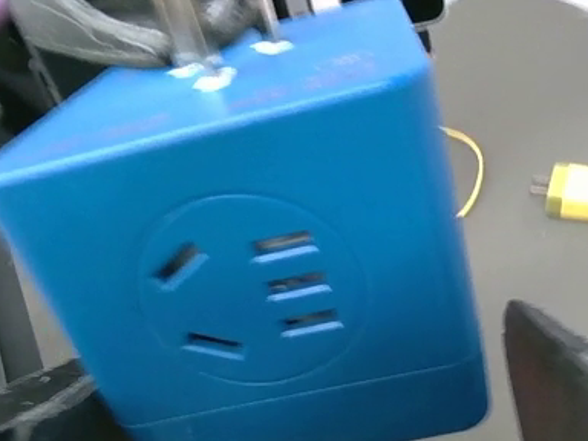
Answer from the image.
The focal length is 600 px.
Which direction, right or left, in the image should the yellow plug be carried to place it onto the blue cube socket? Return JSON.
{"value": "left"}

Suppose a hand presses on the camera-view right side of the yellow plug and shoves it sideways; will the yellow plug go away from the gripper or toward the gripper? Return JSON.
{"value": "toward the gripper"}

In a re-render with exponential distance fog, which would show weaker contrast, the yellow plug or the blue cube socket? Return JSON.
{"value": "the yellow plug"}

